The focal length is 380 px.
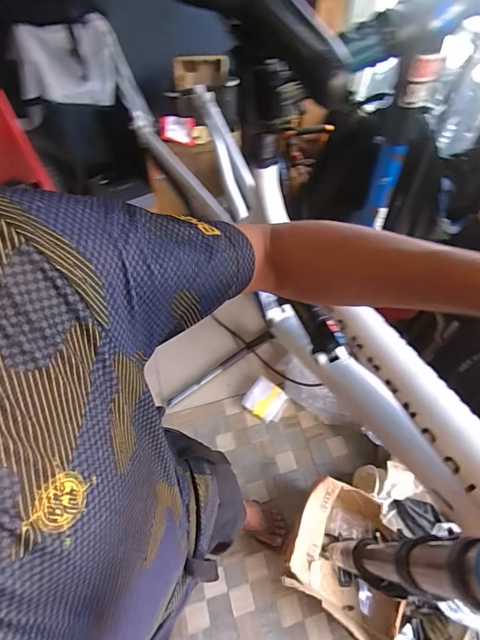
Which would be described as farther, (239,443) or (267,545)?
(239,443)

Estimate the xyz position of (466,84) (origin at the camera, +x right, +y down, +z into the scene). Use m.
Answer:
(1.077, -1.125, 1.712)

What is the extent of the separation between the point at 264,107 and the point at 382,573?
65.4 cm

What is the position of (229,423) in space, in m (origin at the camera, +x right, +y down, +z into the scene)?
(-0.040, 0.397, 1.494)

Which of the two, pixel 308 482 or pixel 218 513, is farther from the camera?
pixel 308 482

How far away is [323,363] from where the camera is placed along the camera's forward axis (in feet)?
1.962

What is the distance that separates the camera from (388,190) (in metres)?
0.707

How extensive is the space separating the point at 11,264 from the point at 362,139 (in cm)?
164.5

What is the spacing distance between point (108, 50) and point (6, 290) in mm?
1695

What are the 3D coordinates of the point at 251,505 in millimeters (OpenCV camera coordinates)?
(39, 614, 1295)

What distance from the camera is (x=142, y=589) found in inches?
13.22

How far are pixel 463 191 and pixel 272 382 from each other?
0.968 meters

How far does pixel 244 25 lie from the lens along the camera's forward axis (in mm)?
363

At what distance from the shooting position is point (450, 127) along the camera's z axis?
1985mm

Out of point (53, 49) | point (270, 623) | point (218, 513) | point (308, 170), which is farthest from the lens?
point (308, 170)

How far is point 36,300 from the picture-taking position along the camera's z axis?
0.209 metres

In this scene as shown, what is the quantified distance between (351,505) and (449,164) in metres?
1.149

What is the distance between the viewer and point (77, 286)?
8.84 inches

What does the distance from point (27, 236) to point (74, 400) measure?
0.316 feet

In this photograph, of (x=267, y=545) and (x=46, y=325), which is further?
(x=267, y=545)

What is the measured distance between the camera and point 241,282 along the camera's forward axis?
0.329m

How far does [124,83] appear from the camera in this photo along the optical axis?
1575mm

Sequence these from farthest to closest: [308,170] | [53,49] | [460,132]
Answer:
1. [460,132]
2. [308,170]
3. [53,49]
